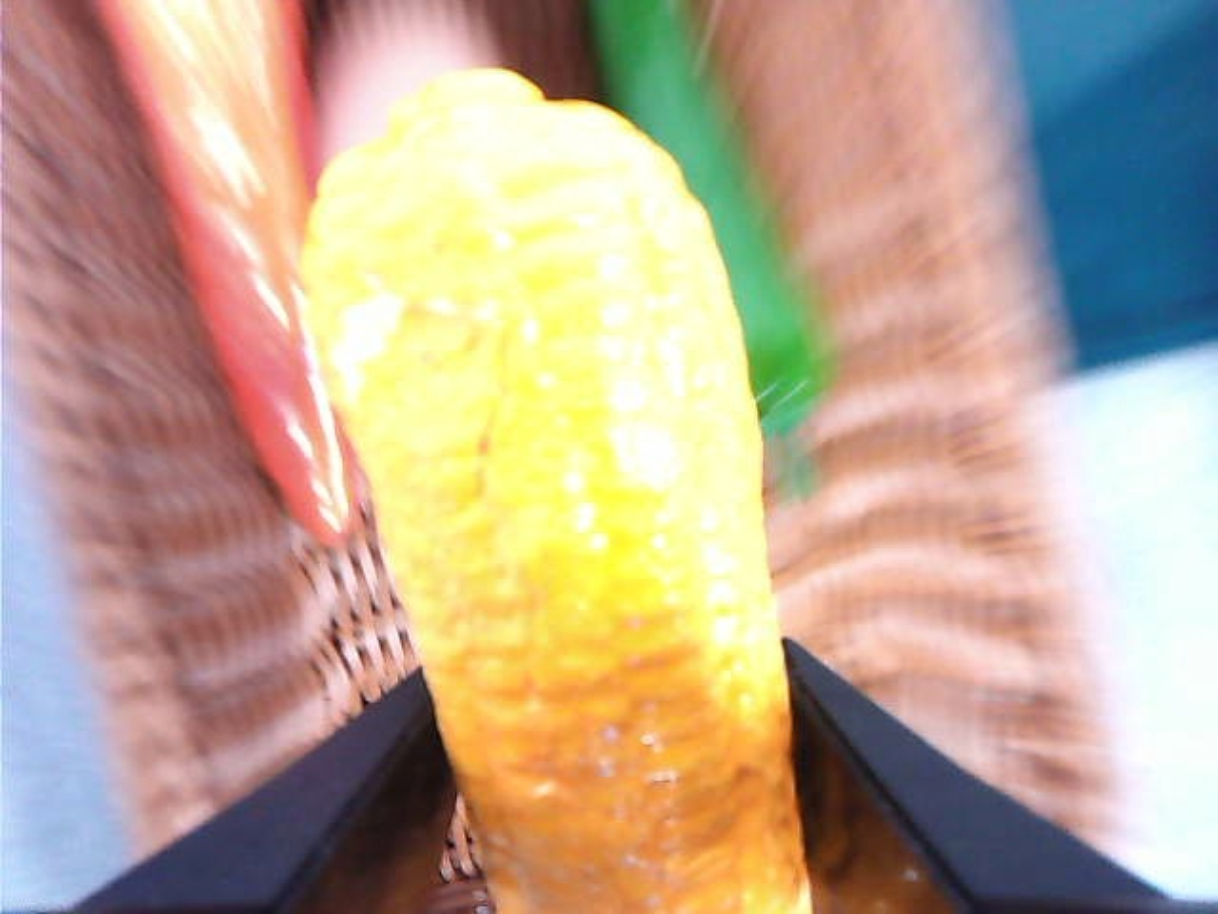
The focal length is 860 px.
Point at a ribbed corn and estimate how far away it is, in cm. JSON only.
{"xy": [554, 515], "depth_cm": 7.9}
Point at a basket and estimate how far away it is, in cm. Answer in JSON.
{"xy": [914, 476], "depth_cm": 20.6}
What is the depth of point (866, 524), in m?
0.221
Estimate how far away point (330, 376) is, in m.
0.087
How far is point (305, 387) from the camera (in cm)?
19.1
